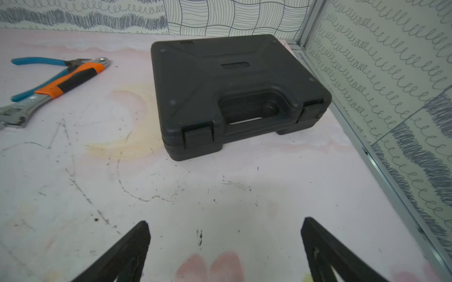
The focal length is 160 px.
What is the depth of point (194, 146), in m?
0.18
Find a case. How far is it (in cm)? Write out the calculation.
Location: (234, 92)
Opposite edges: (157, 102), (319, 81)
Apparent size = √((319 − 157)² + (102 − 81)²) = 163 px
True size ≈ 22.0 cm
Depth = focal length × true size ÷ apparent size = 160 × 22.0 ÷ 163 = 21.6 cm
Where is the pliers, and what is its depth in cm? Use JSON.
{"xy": [36, 60], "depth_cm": 29.3}
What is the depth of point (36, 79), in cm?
27.4
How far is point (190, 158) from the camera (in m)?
0.21
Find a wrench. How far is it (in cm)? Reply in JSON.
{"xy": [65, 82], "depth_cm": 25.7}
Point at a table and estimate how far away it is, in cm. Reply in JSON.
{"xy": [220, 195], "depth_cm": 19.2}
